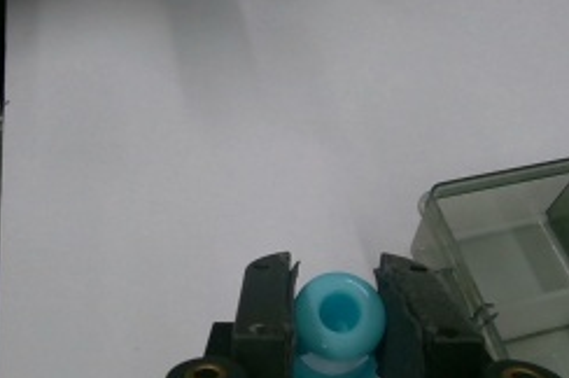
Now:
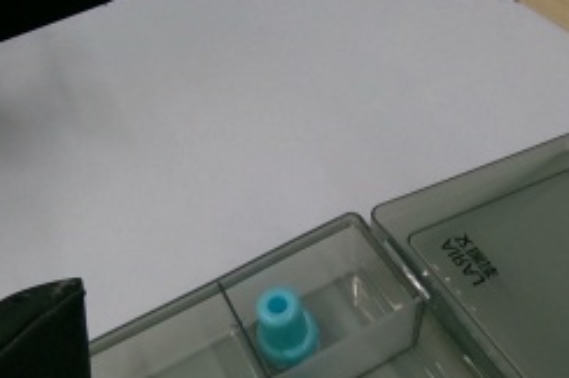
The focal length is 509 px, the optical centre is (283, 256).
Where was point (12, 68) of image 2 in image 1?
out of view
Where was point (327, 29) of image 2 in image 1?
out of view
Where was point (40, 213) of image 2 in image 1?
[304, 51]
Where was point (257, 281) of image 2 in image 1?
out of view
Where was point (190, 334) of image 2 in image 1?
[513, 209]
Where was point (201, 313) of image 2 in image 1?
[544, 189]
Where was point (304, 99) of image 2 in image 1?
out of view
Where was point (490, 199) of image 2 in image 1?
out of view
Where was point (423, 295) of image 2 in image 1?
out of view
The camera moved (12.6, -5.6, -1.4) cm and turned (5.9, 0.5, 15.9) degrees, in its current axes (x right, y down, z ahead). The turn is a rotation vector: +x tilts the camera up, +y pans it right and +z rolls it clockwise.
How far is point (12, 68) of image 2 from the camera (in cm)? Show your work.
Match in image 1: out of view, so can't triangulate
Estimated depth ≈ 39.3 cm
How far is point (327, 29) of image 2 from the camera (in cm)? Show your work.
Match in image 1: out of view, so can't triangulate
Estimated depth ≈ 36.4 cm
